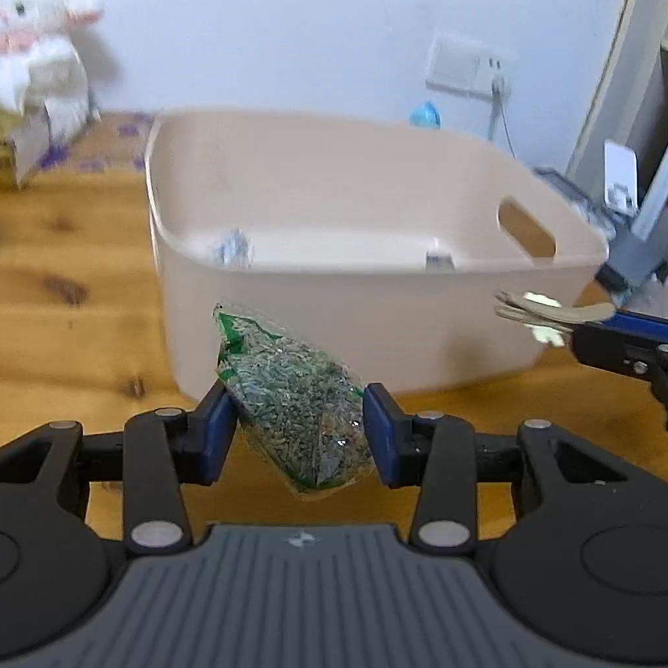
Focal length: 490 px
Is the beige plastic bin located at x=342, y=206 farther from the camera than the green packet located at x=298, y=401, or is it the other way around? the beige plastic bin
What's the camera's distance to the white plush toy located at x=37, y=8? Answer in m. 0.435m
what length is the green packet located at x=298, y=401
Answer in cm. 6.7cm
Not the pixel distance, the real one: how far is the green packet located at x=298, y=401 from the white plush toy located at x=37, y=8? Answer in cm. 54.1cm
